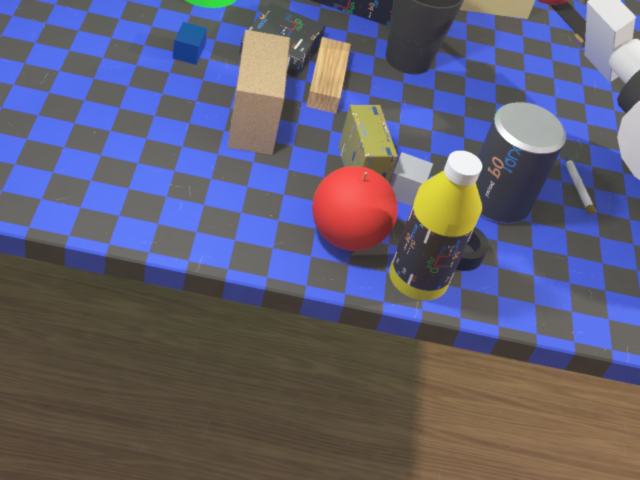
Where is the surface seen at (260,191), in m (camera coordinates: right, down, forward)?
(-0.061, -0.049, 1.020)

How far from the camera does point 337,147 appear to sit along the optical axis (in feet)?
3.56

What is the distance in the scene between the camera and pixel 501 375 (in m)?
1.81

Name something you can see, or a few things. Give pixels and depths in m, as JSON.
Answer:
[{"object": "cube", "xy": [409, 177], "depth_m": 1.024}]

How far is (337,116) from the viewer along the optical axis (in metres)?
1.12

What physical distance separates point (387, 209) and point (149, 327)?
0.89 meters

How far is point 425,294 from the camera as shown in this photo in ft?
3.14

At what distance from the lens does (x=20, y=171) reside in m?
0.98

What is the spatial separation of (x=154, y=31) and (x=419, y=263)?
1.482 feet

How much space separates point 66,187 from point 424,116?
0.42m

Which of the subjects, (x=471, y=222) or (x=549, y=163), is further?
(x=549, y=163)

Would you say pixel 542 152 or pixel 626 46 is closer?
pixel 542 152

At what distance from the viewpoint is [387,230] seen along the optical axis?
0.95 meters

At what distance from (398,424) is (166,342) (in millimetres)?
421

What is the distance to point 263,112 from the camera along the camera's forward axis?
101.5 centimetres

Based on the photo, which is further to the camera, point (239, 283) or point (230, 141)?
point (230, 141)

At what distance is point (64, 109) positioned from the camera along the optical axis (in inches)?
41.18

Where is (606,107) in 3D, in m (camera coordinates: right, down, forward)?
(0.351, -0.162, 1.227)
